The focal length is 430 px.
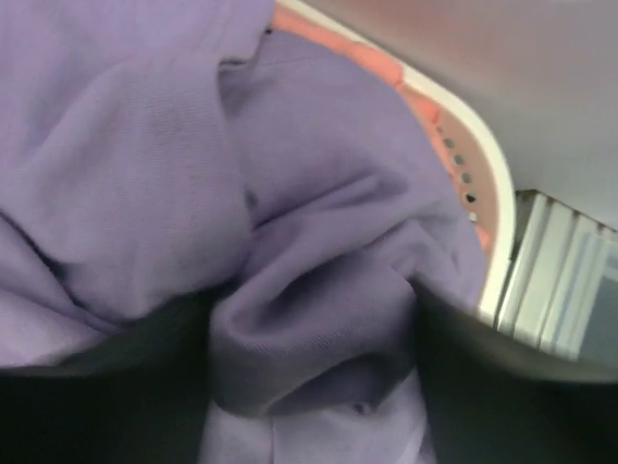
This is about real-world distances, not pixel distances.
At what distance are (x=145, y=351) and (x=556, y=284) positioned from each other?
35.7cm

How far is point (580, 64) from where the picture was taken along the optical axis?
0.560 ft

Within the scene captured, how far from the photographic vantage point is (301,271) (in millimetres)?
101

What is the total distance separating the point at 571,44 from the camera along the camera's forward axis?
0.161 meters

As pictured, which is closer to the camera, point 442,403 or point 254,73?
point 442,403

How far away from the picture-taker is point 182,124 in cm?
10.0

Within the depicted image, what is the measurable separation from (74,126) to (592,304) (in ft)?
1.329

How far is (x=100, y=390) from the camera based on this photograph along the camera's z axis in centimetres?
5.8

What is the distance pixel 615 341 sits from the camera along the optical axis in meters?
0.371

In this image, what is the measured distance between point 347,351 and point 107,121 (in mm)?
80

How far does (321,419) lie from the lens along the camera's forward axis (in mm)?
111

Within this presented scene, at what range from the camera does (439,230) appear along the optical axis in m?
0.129

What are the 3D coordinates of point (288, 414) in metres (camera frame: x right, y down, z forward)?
(-0.005, 0.046, 0.107)

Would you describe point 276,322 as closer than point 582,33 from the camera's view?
Yes

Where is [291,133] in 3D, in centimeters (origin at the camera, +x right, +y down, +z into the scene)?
(-0.5, -2.7, 11.9)

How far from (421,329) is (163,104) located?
0.085 meters

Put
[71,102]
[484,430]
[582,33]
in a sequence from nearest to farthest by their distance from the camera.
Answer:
[484,430]
[71,102]
[582,33]

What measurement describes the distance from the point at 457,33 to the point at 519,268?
223 millimetres

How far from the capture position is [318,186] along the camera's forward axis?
4.56 inches

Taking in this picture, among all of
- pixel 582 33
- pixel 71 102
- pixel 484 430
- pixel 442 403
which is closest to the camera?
pixel 484 430

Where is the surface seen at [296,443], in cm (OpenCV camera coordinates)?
(-0.3, 5.5, 11.1)

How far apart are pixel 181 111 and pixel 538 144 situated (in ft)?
0.755

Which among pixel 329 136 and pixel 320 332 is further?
pixel 329 136
